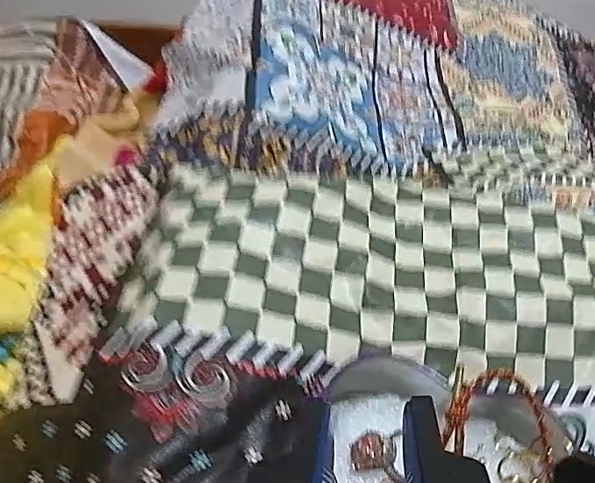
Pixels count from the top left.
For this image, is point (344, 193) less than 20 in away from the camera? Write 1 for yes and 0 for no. 1
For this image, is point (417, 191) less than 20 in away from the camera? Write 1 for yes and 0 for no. 1
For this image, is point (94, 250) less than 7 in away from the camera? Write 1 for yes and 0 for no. 0
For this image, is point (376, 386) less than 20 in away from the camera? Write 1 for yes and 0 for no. 1
